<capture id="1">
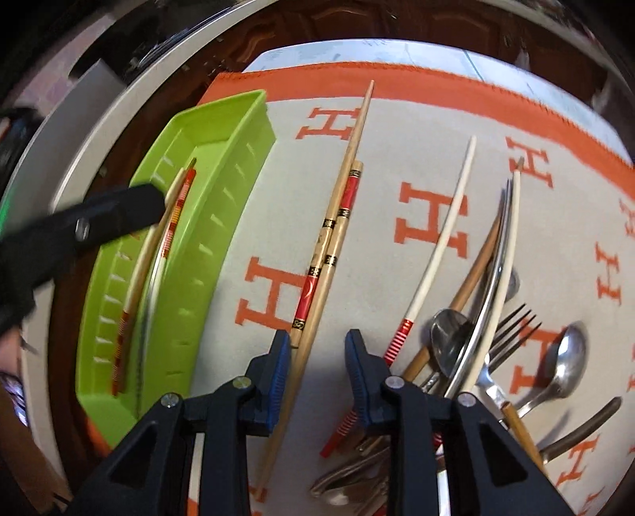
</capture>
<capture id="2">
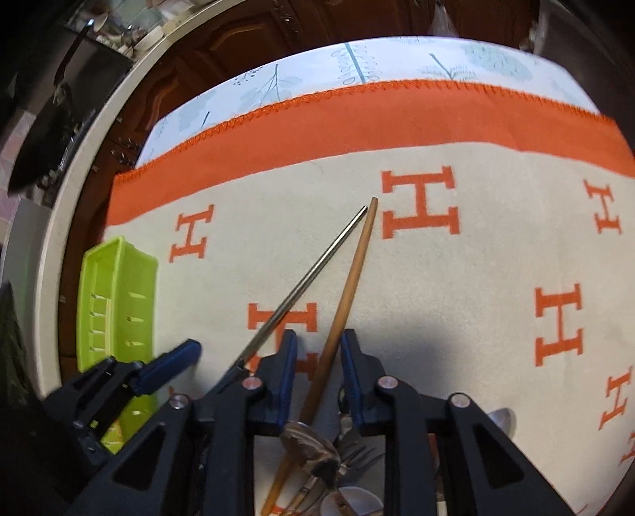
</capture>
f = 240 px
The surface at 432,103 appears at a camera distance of 5.4 inches.
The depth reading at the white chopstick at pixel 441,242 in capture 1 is 5.0 inches.
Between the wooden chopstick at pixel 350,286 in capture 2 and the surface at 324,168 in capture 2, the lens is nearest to the wooden chopstick at pixel 350,286 in capture 2.
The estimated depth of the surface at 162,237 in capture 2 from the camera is 7.6 inches.
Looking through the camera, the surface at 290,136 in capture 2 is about 6.6 inches away.
